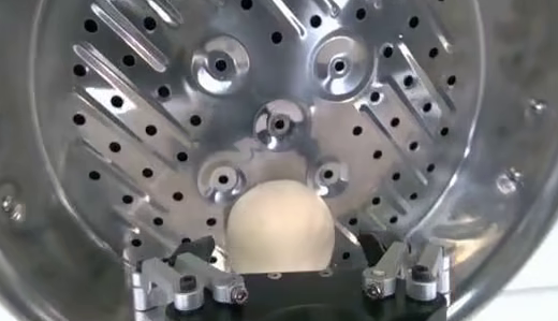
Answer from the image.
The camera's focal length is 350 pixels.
Question: Which one's further back, the spot at x=44, y=263 or the spot at x=499, y=96?
Answer: The spot at x=499, y=96

Question: Can you tell me which is farther away, the spot at x=395, y=64 or the spot at x=222, y=6?
Answer: The spot at x=395, y=64

Question: Q: distance between the spot at x=446, y=82 and the spot at x=499, y=96?
Answer: 1.3 inches

Question: What's the camera's distance to the spot at x=446, y=82?
Answer: 9.3 inches

Question: What's the z-distance of the spot at x=307, y=31 from the camera?
Answer: 8.2 inches

Question: what is distance of the spot at x=524, y=143 to the camera
Answer: 8.4 inches

